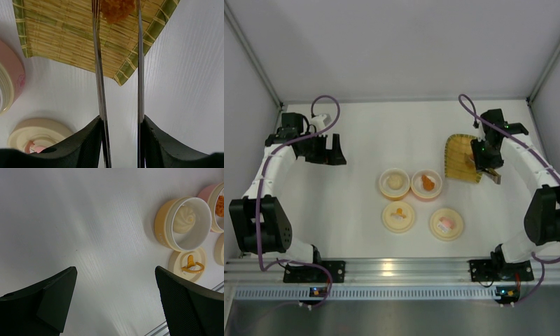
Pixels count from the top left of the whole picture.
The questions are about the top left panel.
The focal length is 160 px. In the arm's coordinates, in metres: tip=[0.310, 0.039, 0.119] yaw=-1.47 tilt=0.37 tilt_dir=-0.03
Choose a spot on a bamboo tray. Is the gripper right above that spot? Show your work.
Bamboo tray: pixel (54, 34)
Going straight down, the gripper lands at: (119, 81)
Offset right in the image ~ -0.074 m
Offset up in the image ~ 0.059 m
Image right, in the arm's axes = (cos(yaw), sin(yaw)) = (cos(-1.47), sin(-1.47)) = (0.101, -0.995)
Image up, in the arm's axes = (-sin(yaw), cos(yaw)) = (0.995, 0.101)
Move = offset right * image right + offset up * image up = -0.074 * (0.101, -0.995) + 0.059 * (0.995, 0.101) = (0.051, 0.080) m
New position = tip + move = (0.310, 0.039) + (0.051, 0.080) = (0.361, 0.119) m
Distance to move = sqrt(0.051**2 + 0.080**2) = 0.095 m
Lined up (within 0.02 m)? 0.095 >= 0.02, so no
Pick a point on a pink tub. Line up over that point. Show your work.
Pink tub: pixel (10, 63)
Going straight down, the gripper lands at: (119, 81)
Offset right in the image ~ -0.133 m
Offset up in the image ~ 0.025 m
Image right, in the arm's axes = (cos(yaw), sin(yaw)) = (cos(-1.47), sin(-1.47)) = (0.101, -0.995)
Image up, in the arm's axes = (-sin(yaw), cos(yaw)) = (0.995, 0.101)
Move = offset right * image right + offset up * image up = -0.133 * (0.101, -0.995) + 0.025 * (0.995, 0.101) = (0.011, 0.135) m
New position = tip + move = (0.310, 0.039) + (0.011, 0.135) = (0.321, 0.174) m
Distance to move = sqrt(0.011**2 + 0.135**2) = 0.135 m
Lined up before the move (within 0.02 m)? 0.135 >= 0.02, so no
